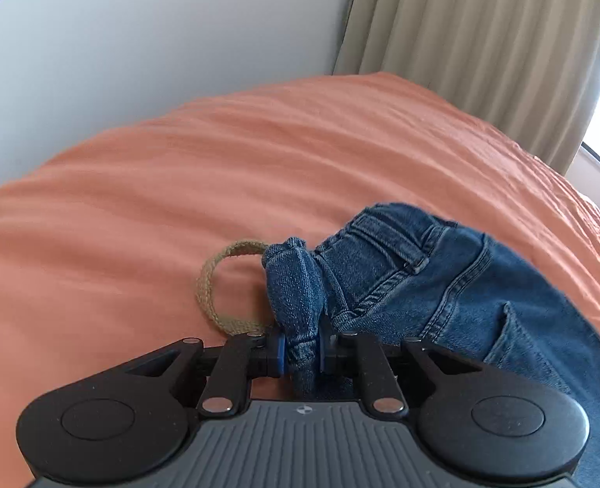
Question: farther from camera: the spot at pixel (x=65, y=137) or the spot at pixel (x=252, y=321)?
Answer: The spot at pixel (x=65, y=137).

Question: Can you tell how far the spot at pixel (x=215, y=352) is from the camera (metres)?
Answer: 0.091m.

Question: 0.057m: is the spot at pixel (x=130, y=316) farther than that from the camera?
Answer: Yep.

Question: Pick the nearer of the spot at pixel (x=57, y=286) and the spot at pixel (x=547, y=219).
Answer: The spot at pixel (x=57, y=286).

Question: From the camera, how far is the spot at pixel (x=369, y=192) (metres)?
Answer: 0.263m.

